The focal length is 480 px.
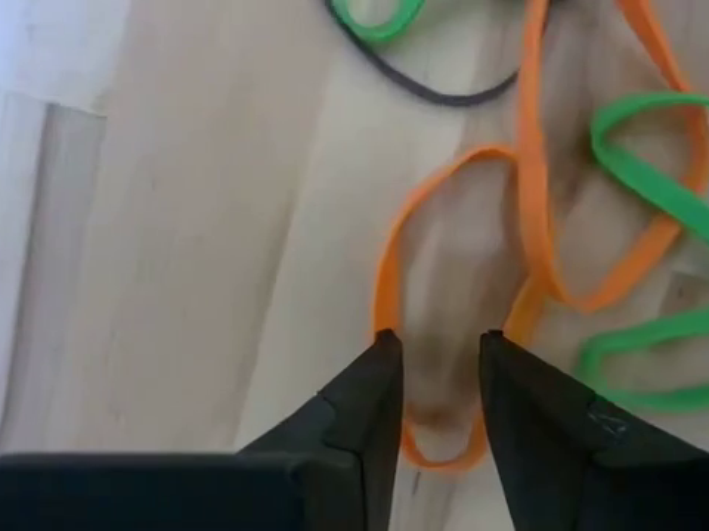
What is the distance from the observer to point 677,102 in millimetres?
93

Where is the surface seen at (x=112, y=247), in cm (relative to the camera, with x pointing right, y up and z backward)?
(-5.3, 0.4, -11.0)

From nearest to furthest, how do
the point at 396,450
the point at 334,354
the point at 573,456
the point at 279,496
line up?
1. the point at 279,496
2. the point at 573,456
3. the point at 396,450
4. the point at 334,354

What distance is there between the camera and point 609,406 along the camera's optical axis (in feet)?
0.221

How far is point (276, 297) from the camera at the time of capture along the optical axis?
0.357 feet

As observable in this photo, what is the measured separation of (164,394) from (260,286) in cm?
3.4

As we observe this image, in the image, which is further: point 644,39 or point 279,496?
point 644,39

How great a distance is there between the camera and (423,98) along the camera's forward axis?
0.328 feet

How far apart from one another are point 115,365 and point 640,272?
0.392ft

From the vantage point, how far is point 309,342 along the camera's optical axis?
0.110 m

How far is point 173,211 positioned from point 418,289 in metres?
0.056

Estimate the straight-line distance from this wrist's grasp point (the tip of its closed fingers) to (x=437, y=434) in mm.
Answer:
19

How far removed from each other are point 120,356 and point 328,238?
0.055m

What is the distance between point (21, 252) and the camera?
4.39 inches

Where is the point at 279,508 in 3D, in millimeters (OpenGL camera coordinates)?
(-6, -18, -36)

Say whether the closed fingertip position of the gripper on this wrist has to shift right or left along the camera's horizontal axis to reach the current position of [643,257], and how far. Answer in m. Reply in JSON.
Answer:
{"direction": "right", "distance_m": 0.043}

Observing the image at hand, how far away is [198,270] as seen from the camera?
0.109m

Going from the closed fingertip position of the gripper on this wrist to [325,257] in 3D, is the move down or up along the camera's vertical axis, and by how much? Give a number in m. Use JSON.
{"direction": "up", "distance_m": 0.022}

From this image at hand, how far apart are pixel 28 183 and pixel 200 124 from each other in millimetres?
40

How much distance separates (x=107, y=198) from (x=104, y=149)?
1.0 cm

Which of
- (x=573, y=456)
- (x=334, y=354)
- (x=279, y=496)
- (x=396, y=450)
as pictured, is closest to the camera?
(x=279, y=496)

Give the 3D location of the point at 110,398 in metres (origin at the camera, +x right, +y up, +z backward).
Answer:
(-0.056, -0.031, -0.115)

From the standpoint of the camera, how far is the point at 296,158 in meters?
0.104

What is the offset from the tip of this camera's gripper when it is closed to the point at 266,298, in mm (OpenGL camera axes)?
(-40, 13, -1)

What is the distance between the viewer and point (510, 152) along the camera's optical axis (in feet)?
0.323

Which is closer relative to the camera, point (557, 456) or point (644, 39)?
point (557, 456)
